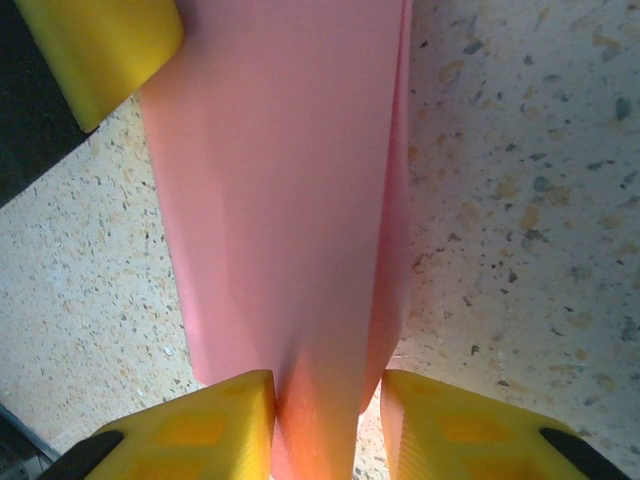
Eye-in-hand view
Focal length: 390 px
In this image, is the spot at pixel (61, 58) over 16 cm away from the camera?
No.
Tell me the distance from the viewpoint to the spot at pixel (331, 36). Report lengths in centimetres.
Approximately 8.3 cm.
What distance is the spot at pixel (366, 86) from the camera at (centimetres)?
I'd say 8.2 cm.
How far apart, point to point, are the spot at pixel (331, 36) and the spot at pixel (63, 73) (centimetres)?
They're about 5.3 cm apart.
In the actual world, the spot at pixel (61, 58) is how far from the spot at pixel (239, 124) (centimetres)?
The distance is about 4.1 cm.
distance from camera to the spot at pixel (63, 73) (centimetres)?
Somewhere near 7.3 cm.
